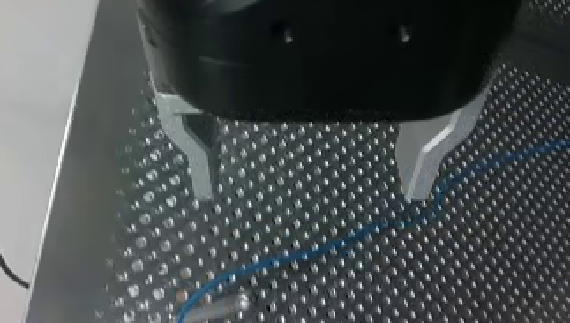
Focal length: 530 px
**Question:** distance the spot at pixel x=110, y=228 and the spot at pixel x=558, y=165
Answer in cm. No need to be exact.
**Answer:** 56 cm

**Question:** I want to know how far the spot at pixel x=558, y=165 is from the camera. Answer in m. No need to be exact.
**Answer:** 0.70 m

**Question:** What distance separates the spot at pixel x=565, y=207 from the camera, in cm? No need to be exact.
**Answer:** 68 cm

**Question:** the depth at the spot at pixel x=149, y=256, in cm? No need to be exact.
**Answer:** 44 cm

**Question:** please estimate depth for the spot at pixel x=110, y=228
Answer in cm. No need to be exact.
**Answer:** 43 cm

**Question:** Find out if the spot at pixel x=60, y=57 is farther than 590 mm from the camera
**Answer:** no

